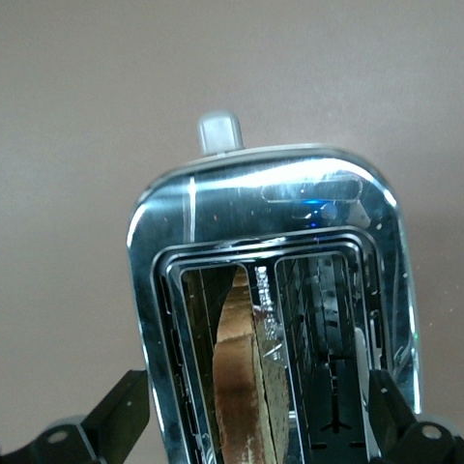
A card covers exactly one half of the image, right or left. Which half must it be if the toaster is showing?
left
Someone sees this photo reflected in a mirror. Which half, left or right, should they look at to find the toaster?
left
